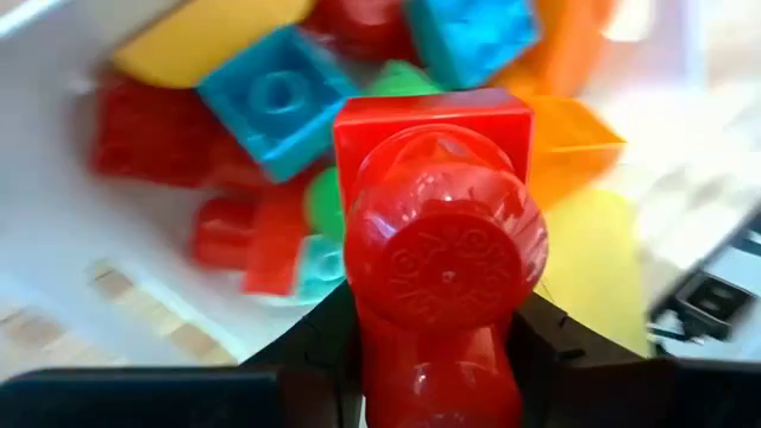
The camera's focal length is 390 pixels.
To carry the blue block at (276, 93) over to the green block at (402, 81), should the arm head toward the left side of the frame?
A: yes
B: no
B
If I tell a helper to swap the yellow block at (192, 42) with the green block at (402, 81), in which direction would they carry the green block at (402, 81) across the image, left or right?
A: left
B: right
A
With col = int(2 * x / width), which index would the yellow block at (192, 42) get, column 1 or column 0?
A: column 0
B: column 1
A
